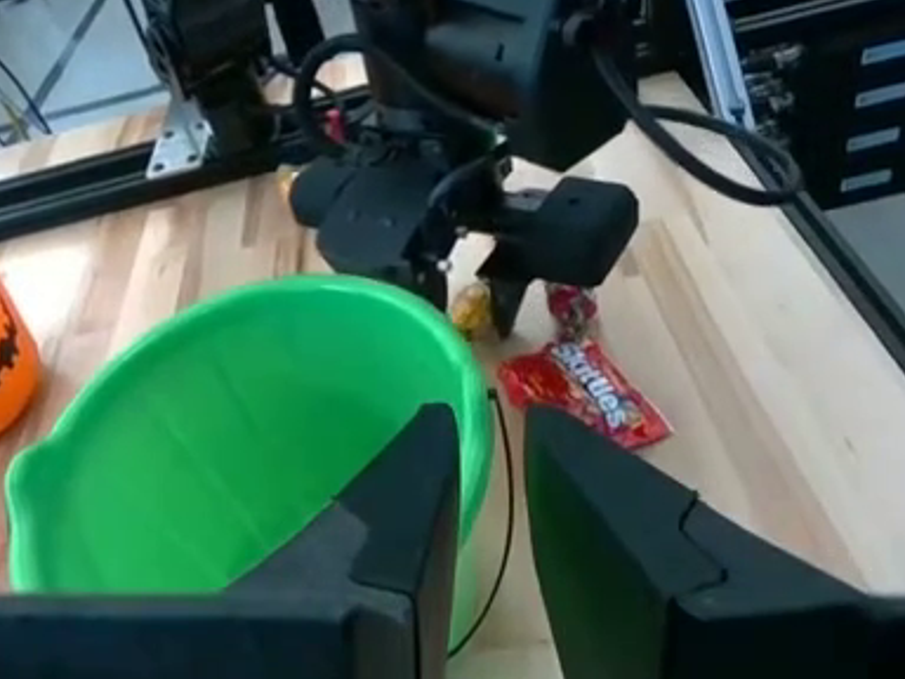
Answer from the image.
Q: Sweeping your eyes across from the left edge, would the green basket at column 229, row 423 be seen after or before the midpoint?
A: before
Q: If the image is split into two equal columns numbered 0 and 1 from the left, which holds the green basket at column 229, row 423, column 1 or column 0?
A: column 0
